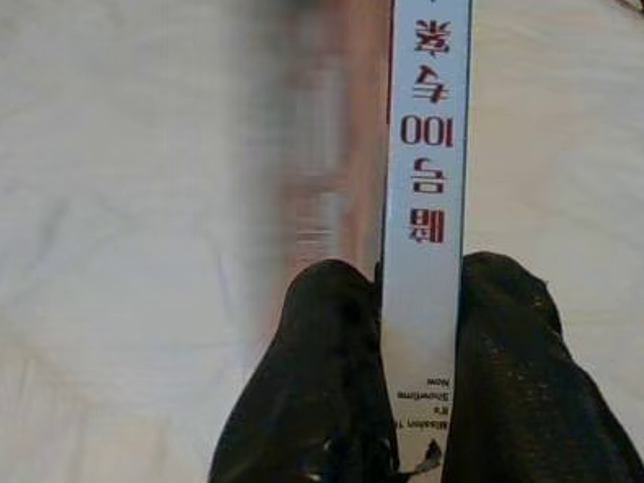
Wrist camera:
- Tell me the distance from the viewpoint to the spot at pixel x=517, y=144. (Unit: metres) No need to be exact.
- 0.43 metres
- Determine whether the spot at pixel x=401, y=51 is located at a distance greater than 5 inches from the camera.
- no
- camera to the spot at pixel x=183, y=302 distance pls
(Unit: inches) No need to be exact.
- 13 inches
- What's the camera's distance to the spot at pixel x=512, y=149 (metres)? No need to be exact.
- 0.42 metres
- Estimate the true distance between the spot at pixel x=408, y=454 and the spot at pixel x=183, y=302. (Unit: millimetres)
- 276 millimetres
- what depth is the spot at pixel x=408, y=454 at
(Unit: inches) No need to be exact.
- 3 inches
